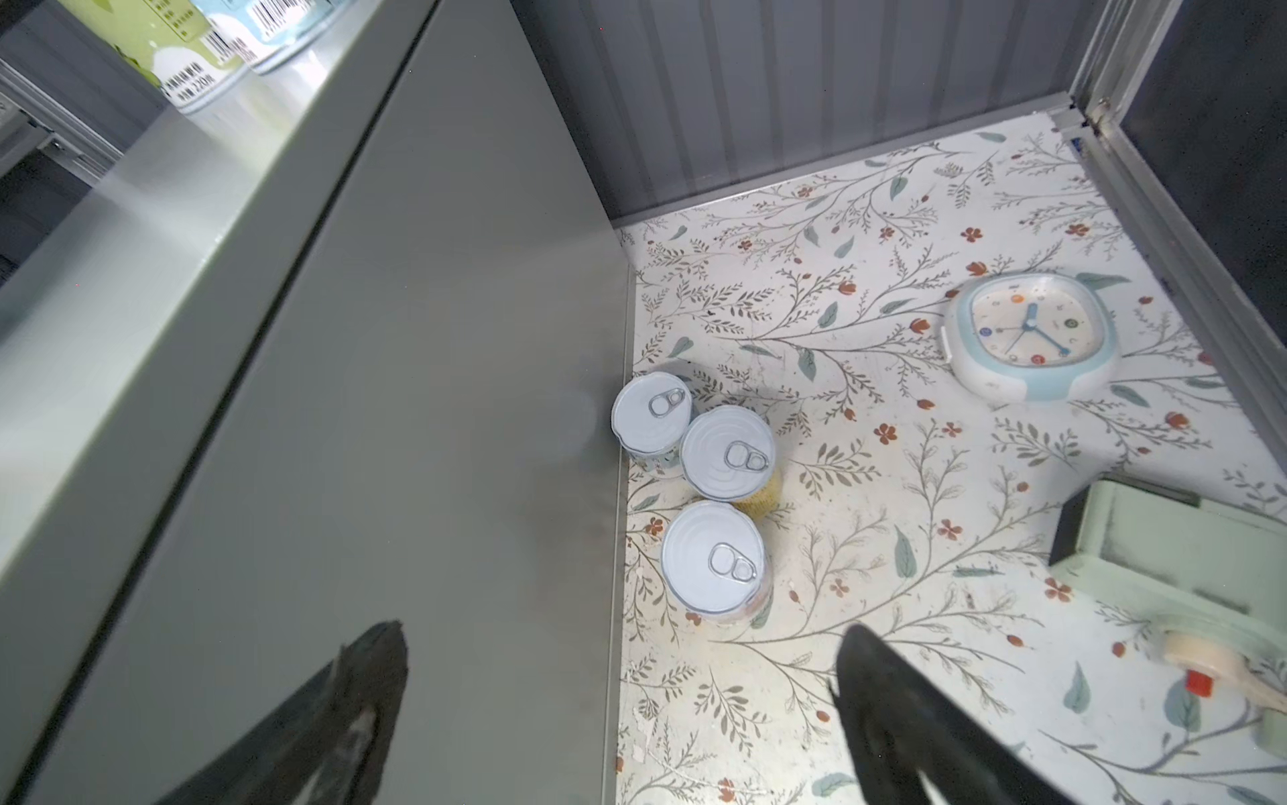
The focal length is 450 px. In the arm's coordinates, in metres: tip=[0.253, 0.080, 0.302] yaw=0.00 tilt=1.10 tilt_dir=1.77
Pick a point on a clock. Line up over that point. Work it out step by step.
Clock: at (1034, 334)
Spot straight below the gripper: (764, 698)
Error right in the image ≈ 0.243 m
Error up in the image ≈ 0.213 m
Image right, in the arm's axes = (cos(yaw), sin(yaw)) = (cos(0.00), sin(0.00)) = (1.000, 0.000)
Image up, in the arm's axes = (-sin(yaw), cos(yaw)) = (0.000, 1.000)
Move = error right · image right + error up · image up = 0.243 · (1.000, 0.000) + 0.213 · (0.000, 1.000) = (0.243, 0.213) m
Goal = tip + move = (0.253, 0.080) + (0.243, 0.213) = (0.496, 0.293) m
Length of the move = √(0.243² + 0.213²) = 0.323 m
Lined up to begin with (within 0.02 m)? 0.323 ≥ 0.02, so no
